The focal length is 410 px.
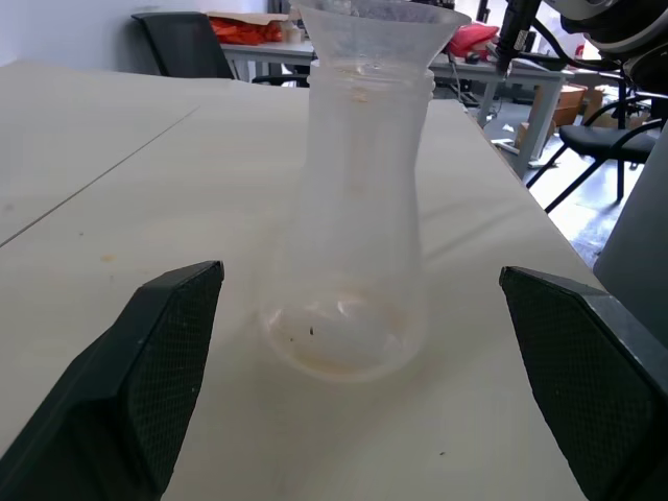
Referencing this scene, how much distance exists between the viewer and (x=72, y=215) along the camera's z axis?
11.86 inches

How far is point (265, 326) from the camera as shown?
20.9 cm

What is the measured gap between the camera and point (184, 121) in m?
0.53

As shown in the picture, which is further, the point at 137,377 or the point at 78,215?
the point at 78,215

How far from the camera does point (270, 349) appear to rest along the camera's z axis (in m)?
0.20

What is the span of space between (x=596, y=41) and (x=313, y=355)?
33.8cm

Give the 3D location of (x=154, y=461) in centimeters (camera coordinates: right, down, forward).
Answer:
(-2.8, 3.3, 6.4)

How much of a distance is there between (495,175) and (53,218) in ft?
1.35

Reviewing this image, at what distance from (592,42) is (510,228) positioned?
0.541 feet

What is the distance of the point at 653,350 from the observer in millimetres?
62

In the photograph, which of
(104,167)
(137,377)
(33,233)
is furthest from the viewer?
(104,167)

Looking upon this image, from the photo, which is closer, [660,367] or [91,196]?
[660,367]

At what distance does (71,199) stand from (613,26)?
0.44 meters

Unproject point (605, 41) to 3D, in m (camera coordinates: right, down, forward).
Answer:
(0.217, -0.168, 0.324)

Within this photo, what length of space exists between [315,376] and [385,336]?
0.04 m

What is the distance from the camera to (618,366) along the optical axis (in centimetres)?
6.3

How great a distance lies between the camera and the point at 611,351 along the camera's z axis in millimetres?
64

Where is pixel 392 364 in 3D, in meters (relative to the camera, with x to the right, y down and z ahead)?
(0.028, 0.054, 0.195)

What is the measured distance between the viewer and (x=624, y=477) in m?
0.06

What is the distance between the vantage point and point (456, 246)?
30.6cm

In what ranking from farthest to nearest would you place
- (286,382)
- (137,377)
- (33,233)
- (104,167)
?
(104,167) > (33,233) > (286,382) > (137,377)

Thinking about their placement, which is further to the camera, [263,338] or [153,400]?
[263,338]

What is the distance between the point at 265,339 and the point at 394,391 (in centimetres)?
6.6
